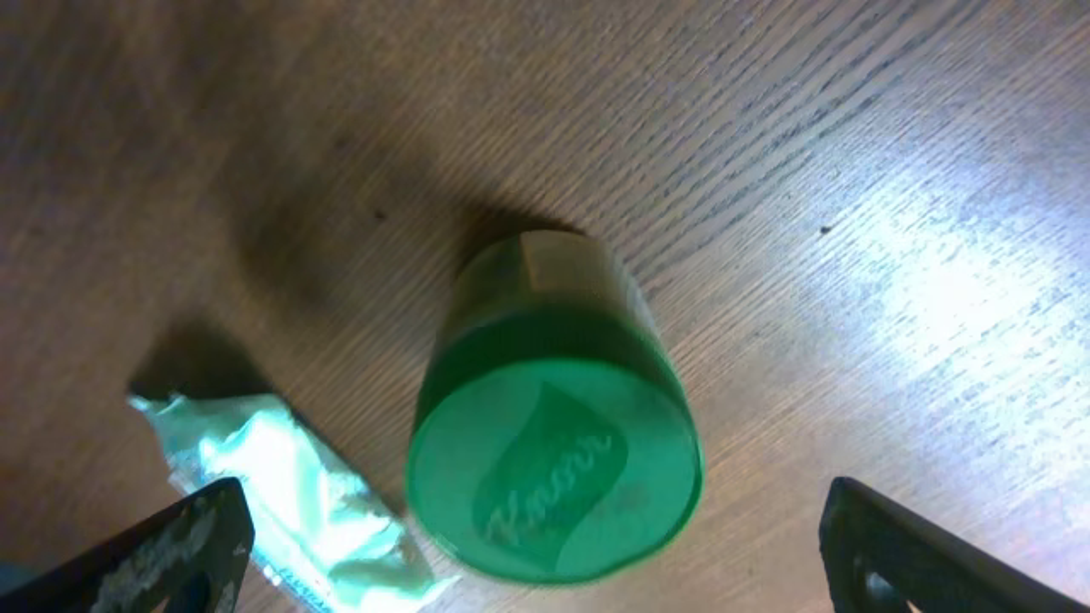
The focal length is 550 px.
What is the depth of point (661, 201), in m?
0.182
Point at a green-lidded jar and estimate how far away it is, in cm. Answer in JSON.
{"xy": [554, 477], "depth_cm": 12.1}
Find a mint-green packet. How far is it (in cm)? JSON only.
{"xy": [334, 554], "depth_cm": 19.4}
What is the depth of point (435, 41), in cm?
16.0
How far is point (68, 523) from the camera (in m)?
0.237
